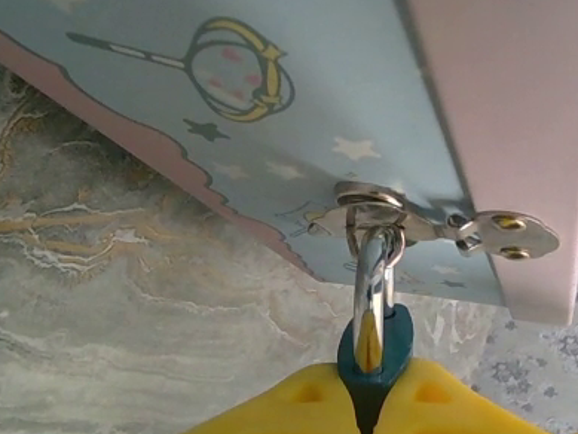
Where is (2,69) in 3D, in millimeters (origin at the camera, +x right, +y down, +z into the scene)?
(-52, -27, 109)

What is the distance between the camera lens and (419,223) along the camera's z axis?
0.350ft

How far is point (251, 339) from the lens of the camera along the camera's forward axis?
219mm

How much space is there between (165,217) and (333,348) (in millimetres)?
154

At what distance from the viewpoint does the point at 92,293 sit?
147 mm

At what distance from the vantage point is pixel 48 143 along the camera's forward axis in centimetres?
12.3

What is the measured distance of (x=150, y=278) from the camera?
162 mm

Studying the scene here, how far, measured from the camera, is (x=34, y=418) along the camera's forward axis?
0.472ft

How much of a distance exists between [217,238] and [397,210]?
0.289ft

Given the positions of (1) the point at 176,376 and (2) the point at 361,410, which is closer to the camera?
(2) the point at 361,410

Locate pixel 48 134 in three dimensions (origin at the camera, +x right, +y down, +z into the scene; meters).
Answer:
(-0.048, -0.017, 0.122)

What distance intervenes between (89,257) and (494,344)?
58.9cm

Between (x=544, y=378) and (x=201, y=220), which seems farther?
(x=544, y=378)

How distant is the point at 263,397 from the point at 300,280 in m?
0.15

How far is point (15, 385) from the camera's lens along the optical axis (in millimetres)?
136

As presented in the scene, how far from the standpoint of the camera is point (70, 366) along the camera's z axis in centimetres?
14.8

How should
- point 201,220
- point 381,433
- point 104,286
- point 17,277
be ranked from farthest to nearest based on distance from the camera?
point 201,220 → point 104,286 → point 17,277 → point 381,433

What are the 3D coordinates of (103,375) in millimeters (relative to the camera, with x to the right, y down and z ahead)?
(-48, 41, 158)

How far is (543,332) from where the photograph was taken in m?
0.62

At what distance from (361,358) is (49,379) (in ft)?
0.30

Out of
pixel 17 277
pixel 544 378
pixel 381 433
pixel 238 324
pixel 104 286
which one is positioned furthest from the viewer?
pixel 544 378

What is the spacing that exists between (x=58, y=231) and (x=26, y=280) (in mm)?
12

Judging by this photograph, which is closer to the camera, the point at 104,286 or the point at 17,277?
the point at 17,277
